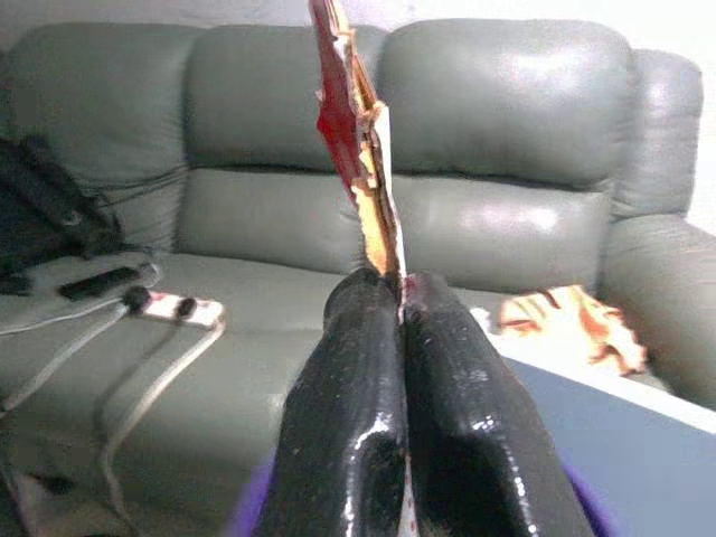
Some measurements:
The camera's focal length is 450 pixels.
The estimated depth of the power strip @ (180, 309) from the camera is 0.861 metres.
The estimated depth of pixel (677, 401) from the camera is 0.379 metres.
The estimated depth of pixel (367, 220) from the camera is 0.090 metres.
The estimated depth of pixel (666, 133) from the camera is 0.949 metres.
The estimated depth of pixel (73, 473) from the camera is 0.801 metres.
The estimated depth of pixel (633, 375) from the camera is 0.716 metres.
